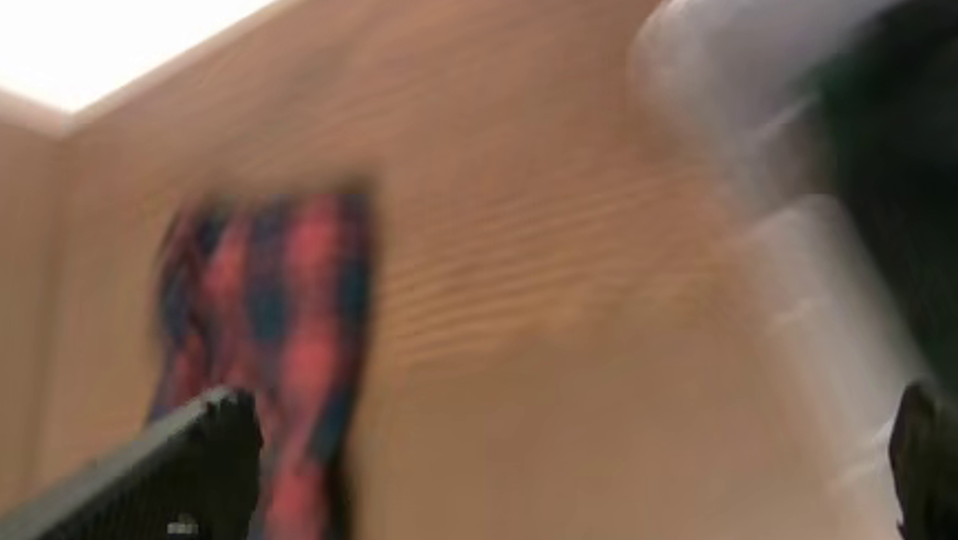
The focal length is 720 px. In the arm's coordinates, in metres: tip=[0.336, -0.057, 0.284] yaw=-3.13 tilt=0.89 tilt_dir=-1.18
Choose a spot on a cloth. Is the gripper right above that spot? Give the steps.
Cloth: pixel (263, 276)
Going straight down, the gripper lands at: (803, 430)
Gap right in the picture: about -0.324 m
Gap up in the picture: about 0.092 m
Picture right, in the arm's axes = (cos(yaw), sin(yaw)) = (cos(-3.13), sin(-3.13)) = (-1.000, -0.012)
Picture up, in the arm's axes = (-sin(yaw), cos(yaw)) = (0.012, -1.000)
Move = gap right * picture right + gap up * picture up = -0.324 * (-1.000, -0.012) + 0.092 * (0.012, -1.000) = (0.325, -0.088) m
Goal = tip + move = (0.336, -0.057) + (0.325, -0.088) = (0.661, -0.145) m
Length of the move = sqrt(0.325^2 + (-0.088)^2) = 0.337 m
Lined up (within 0.02 m)? 0.337 >= 0.02, so no
